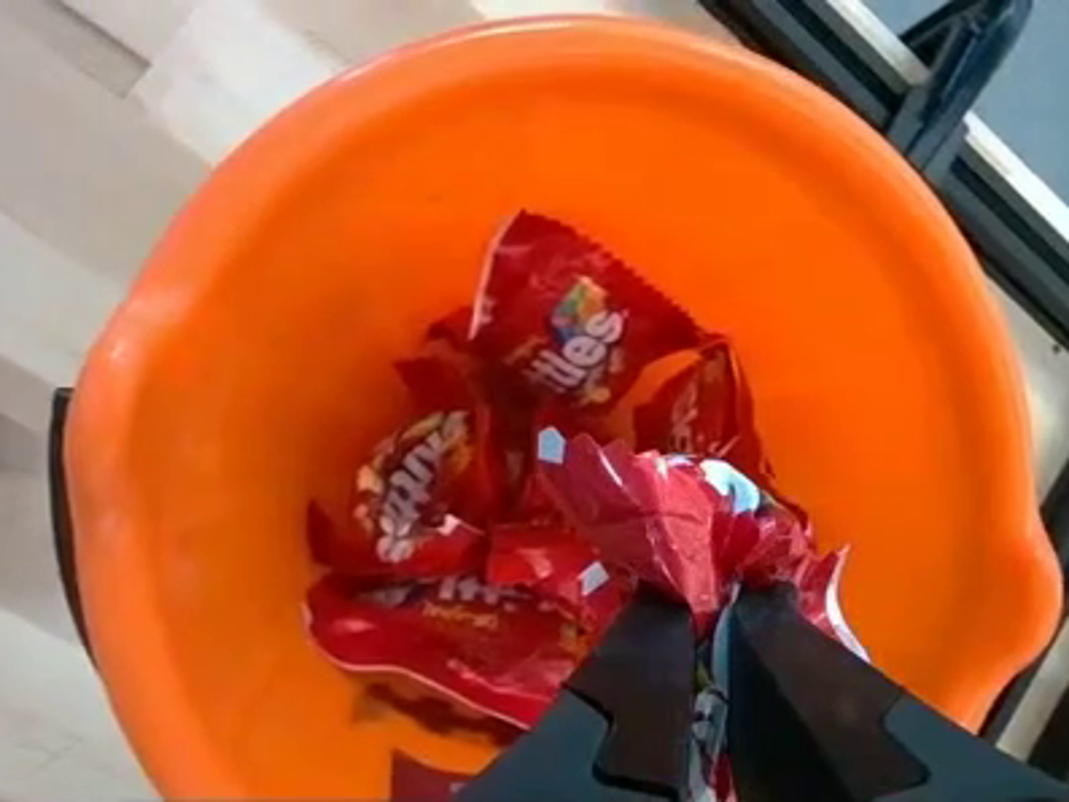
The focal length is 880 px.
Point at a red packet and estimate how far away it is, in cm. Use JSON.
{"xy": [577, 321], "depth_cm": 22.1}
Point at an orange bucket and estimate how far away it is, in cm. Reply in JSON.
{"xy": [620, 125], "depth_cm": 16.4}
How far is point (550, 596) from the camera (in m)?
0.218
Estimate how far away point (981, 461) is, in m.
0.177
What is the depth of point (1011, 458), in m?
0.174
